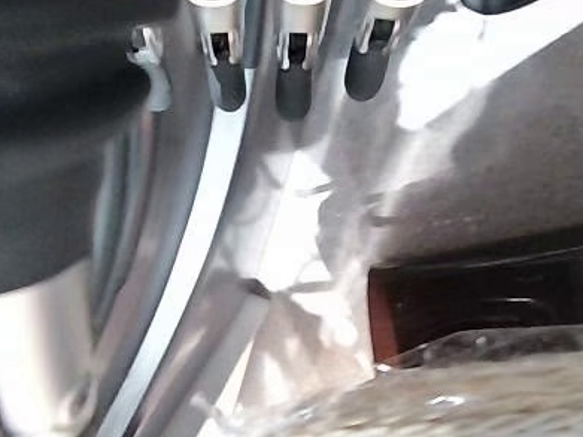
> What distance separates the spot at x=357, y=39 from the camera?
Along the camera's viewing axis, the spot at x=357, y=39 is 14.8 cm out.
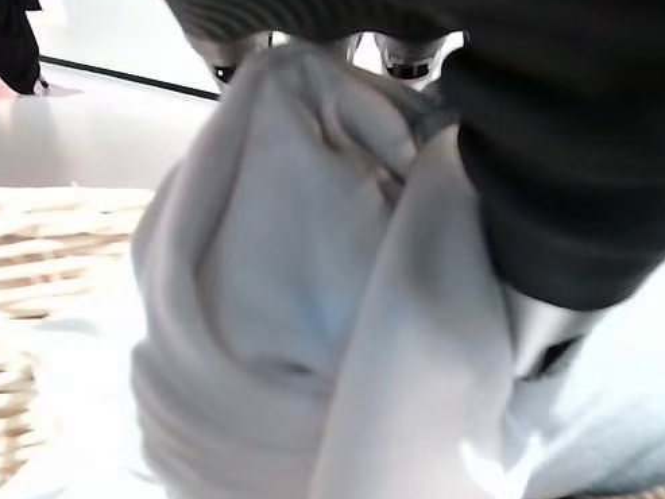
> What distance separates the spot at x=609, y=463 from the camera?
Along the camera's viewing axis, the spot at x=609, y=463 is 12.7 cm out.
